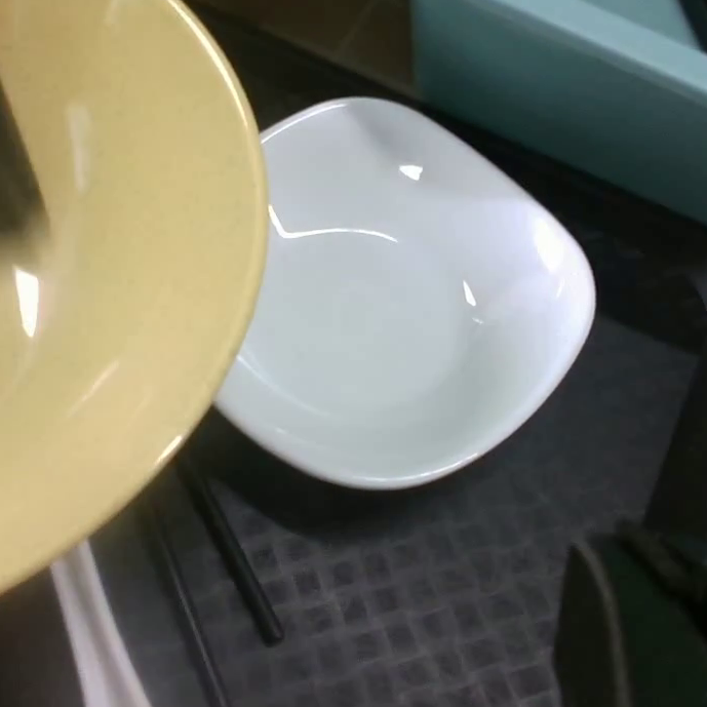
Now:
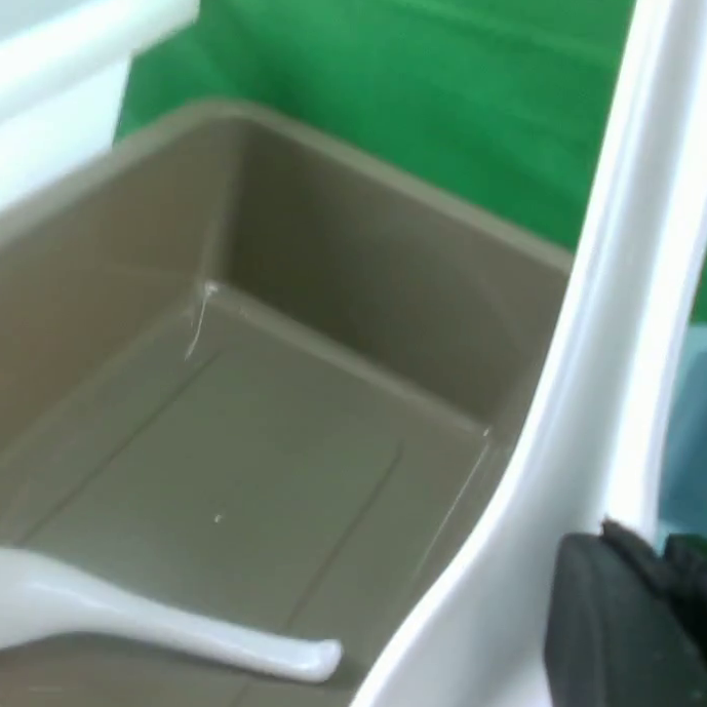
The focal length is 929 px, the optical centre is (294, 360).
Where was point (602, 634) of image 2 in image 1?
on the gripper
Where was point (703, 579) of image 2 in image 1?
on the gripper
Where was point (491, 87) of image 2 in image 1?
out of view
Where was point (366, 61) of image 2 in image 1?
out of view
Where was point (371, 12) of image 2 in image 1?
out of view
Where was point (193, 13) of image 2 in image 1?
out of view
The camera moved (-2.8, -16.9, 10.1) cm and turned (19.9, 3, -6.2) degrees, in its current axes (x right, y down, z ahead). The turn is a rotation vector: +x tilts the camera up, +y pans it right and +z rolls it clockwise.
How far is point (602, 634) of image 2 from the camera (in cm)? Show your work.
Same point in image 1: it moves with the camera, so can't triangulate
Estimated depth ≈ 8.2 cm
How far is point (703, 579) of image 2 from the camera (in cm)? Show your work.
Same point in image 1: it moves with the camera, so can't triangulate
Estimated depth ≈ 9.1 cm
